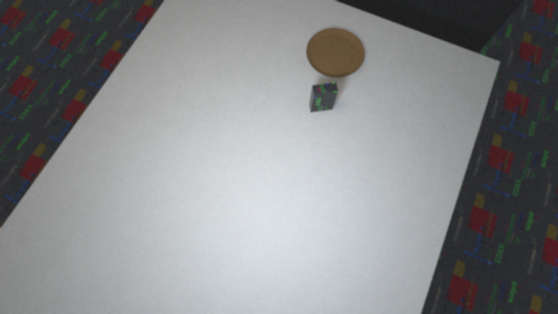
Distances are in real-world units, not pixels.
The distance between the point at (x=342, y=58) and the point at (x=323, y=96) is 9.6 inches.
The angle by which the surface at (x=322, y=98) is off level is 90°.
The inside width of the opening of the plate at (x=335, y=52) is 7.9 inches.
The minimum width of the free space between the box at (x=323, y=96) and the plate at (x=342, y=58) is 3.3 inches.
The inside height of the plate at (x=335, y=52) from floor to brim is 0.5 inches.
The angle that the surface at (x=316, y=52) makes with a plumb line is 90°.
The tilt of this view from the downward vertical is 19°.
